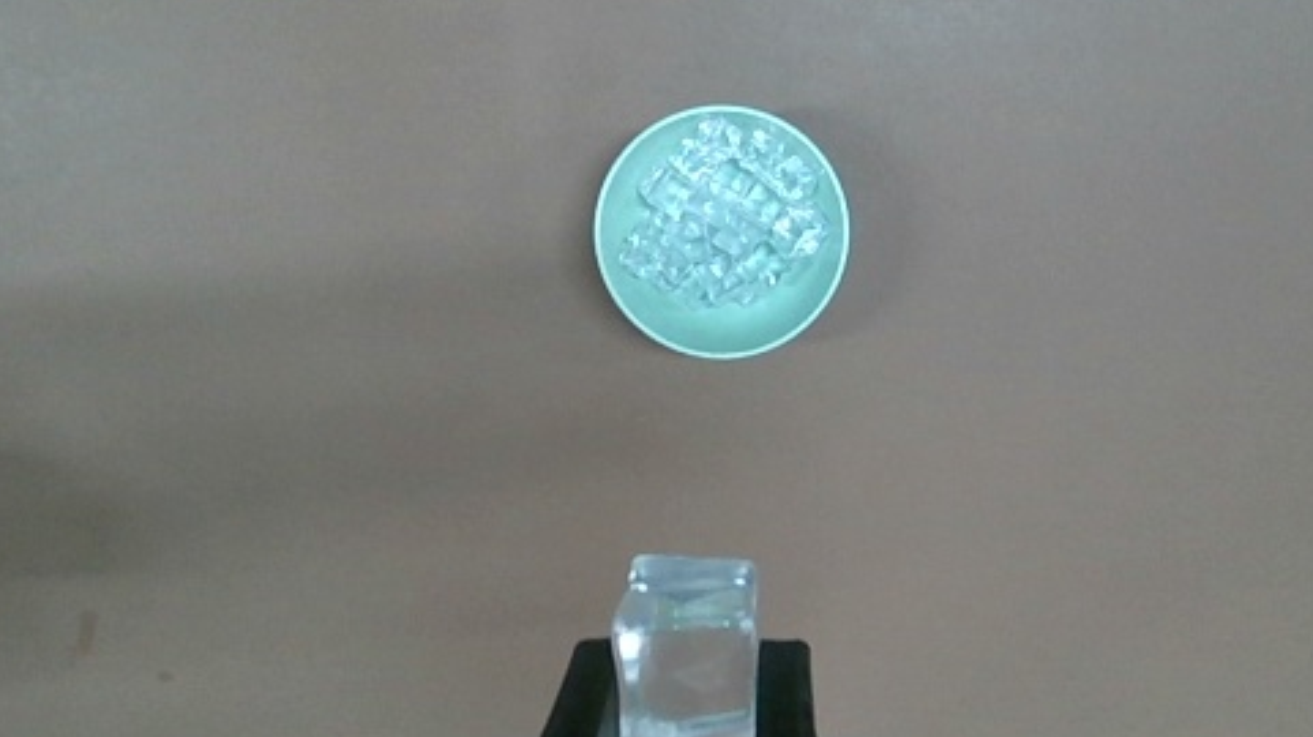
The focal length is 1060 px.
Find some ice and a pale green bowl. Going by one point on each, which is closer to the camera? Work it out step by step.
Ice: at (683, 623), depth ≈ 15.7 cm
Pale green bowl: at (708, 334), depth ≈ 57.7 cm
Depths: 15.7 < 57.7
Closer to the camera: ice
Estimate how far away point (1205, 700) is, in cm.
67.2
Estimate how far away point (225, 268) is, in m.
0.60
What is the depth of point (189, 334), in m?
0.61
